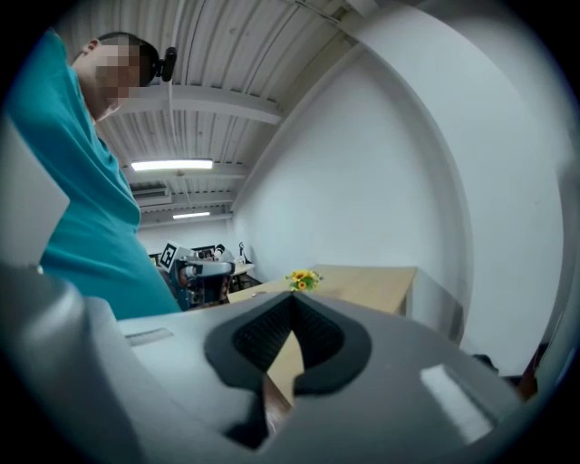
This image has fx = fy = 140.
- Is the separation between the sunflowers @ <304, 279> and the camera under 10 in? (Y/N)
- N.
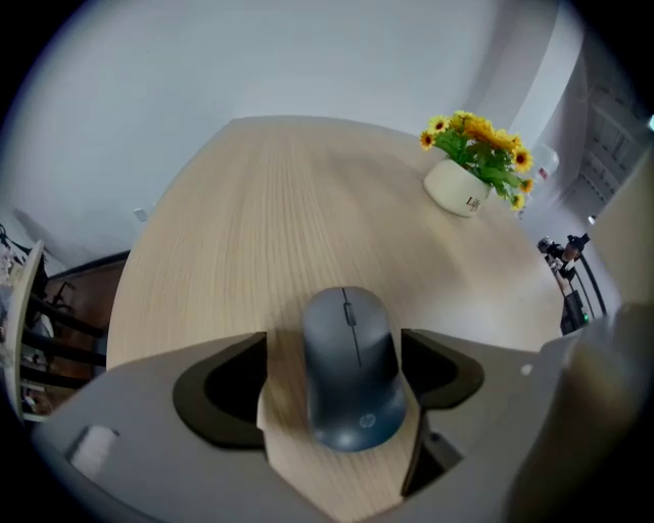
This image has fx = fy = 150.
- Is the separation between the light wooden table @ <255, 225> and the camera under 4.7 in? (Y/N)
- N.
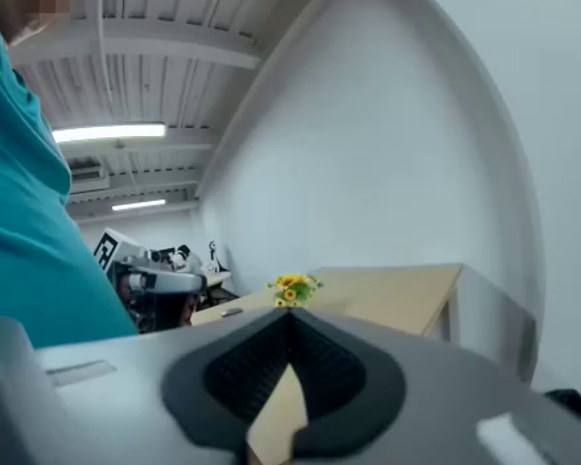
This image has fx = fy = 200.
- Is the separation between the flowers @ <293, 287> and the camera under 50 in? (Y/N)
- Y.
